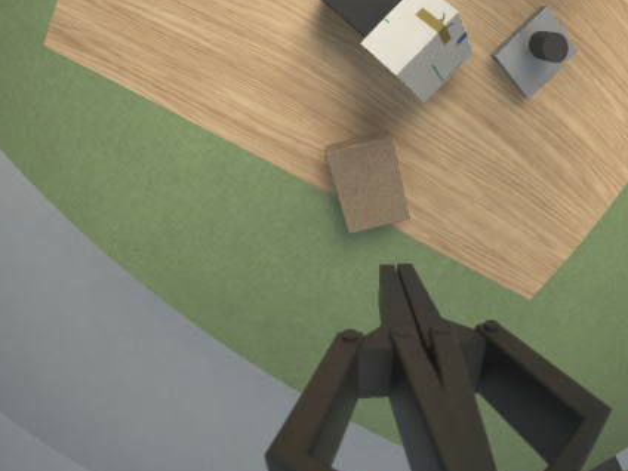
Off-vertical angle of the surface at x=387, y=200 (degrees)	90 deg
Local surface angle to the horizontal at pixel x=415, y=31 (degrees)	37 deg
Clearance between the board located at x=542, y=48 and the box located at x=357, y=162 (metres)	0.12 m
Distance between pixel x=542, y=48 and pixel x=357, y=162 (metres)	0.19 m
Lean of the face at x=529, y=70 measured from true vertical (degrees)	90 deg
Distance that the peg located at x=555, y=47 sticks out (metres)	0.03 m
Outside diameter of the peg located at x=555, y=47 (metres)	0.03 m
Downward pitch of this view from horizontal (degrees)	59 deg
